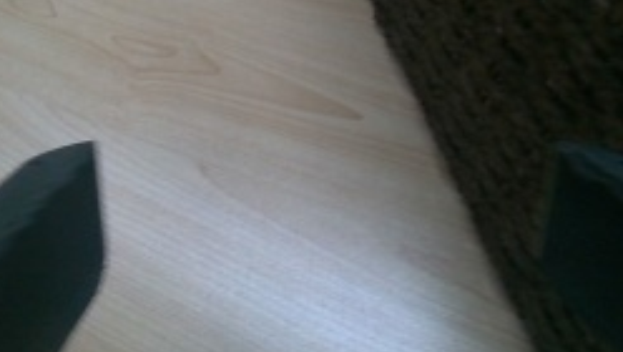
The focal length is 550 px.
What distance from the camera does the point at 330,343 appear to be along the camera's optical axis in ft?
0.67

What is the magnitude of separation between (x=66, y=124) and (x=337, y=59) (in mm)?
132

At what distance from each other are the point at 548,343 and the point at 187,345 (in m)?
0.12

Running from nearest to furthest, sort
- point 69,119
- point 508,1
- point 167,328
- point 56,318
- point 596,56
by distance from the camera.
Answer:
1. point 56,318
2. point 596,56
3. point 508,1
4. point 167,328
5. point 69,119

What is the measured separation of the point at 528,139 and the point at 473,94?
32 millimetres

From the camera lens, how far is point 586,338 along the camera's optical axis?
170mm

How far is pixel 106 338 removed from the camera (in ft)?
0.67

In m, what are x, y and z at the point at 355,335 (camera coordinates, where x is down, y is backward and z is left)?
(0.058, -0.206, -0.016)

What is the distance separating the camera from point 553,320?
0.604 feet

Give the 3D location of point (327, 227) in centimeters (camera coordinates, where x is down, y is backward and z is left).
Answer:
(2.0, -22.4, -0.6)

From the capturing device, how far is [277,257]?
0.717 ft

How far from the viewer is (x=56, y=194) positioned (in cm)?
7.4

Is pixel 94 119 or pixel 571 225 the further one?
pixel 94 119

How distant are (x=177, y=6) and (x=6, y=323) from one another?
24.4cm

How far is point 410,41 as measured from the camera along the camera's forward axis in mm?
236

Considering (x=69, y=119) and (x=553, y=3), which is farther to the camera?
(x=69, y=119)

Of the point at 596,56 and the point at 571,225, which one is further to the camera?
the point at 596,56

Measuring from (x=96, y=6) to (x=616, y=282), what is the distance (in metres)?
0.28

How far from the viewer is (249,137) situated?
24.3 cm

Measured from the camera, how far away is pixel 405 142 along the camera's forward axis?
0.24m

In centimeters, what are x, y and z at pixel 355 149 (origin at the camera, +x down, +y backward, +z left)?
(-1.2, -24.0, -1.9)

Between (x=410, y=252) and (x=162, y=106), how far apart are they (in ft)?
0.42

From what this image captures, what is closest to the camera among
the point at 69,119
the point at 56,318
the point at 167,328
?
the point at 56,318
